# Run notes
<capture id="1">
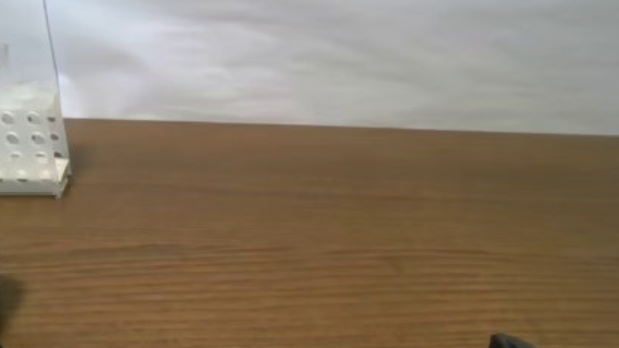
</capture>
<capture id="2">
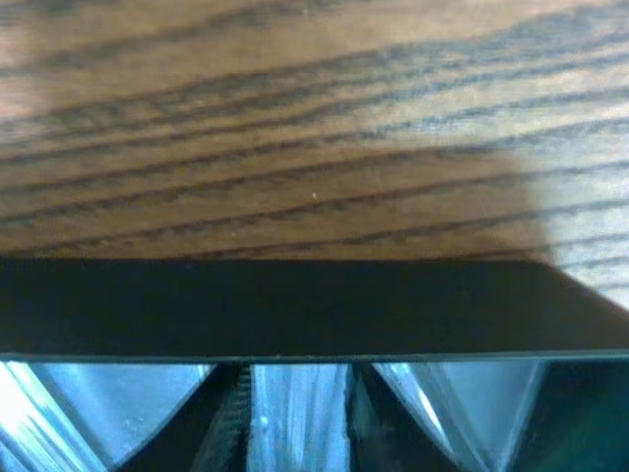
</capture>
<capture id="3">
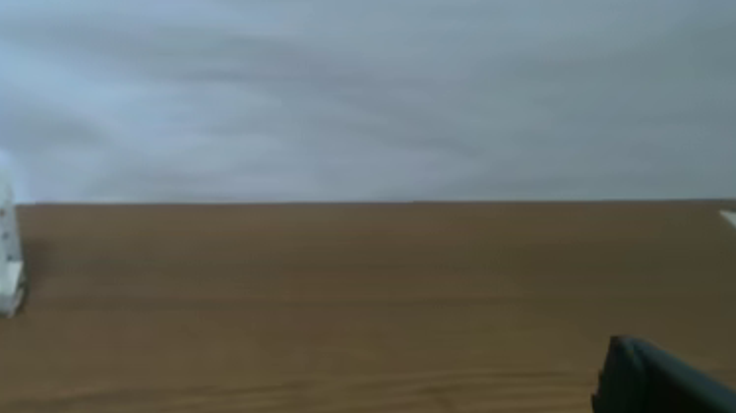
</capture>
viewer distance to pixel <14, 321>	42.8 cm
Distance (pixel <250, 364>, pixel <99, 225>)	24.0 cm
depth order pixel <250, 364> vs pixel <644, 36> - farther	Pixel <644, 36>
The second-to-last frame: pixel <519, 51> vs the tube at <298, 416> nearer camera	Pixel <519, 51>
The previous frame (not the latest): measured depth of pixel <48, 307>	8.3 cm
